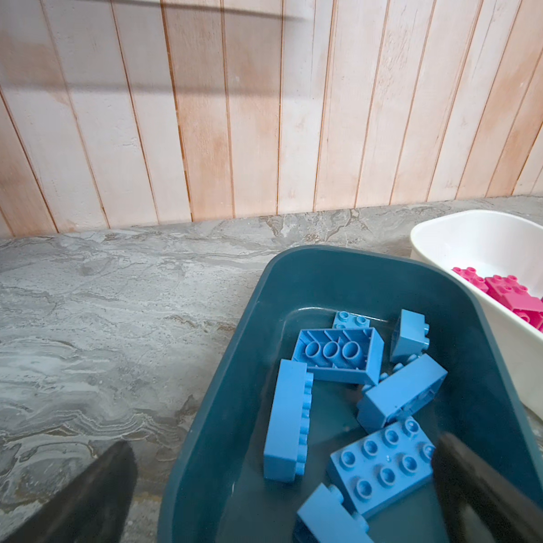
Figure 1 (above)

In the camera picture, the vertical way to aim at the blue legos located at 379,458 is down.
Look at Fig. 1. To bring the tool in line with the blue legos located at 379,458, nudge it right.
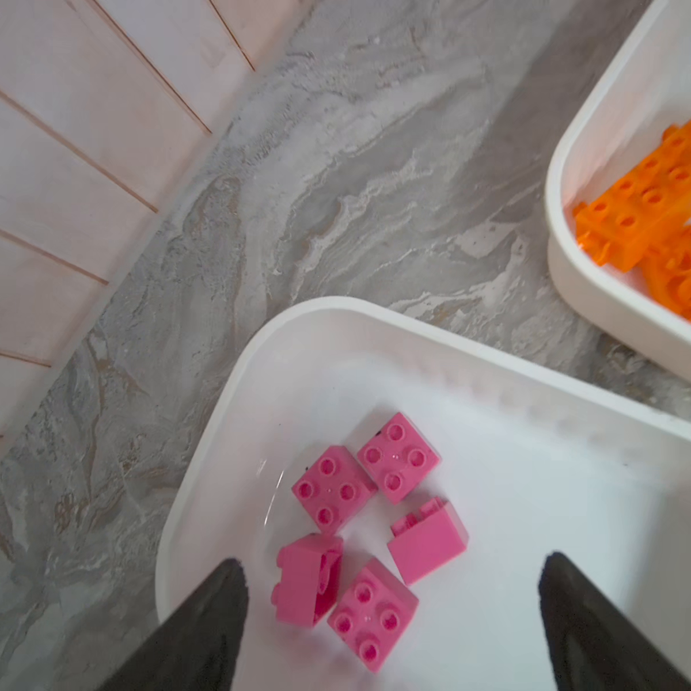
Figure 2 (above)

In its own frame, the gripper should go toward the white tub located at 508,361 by five centimetres to the right and two centimetres up.
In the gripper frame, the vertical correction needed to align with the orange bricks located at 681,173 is eight centimetres up.
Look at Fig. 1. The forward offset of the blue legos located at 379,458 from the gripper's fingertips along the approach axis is six centimetres.
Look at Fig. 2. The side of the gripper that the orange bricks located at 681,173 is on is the right.
